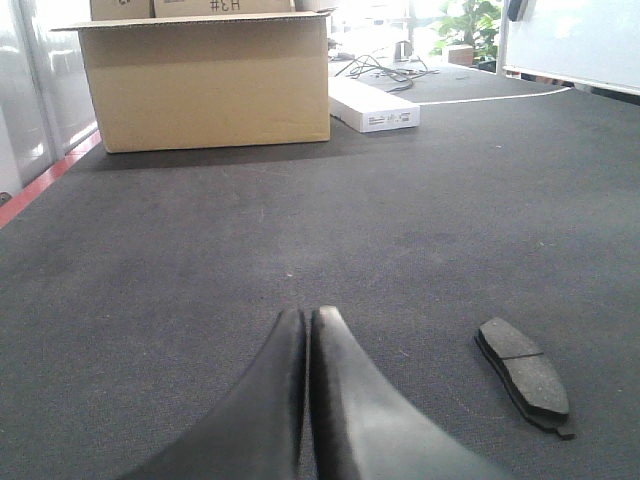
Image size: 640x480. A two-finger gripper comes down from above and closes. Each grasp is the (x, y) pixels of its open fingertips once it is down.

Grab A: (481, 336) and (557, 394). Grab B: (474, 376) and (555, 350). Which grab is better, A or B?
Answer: B

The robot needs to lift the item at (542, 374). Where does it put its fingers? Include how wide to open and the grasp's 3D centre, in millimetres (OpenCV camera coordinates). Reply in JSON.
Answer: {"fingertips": [[484, 373], [559, 366]], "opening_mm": 55, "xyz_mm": [155, 110, 360]}

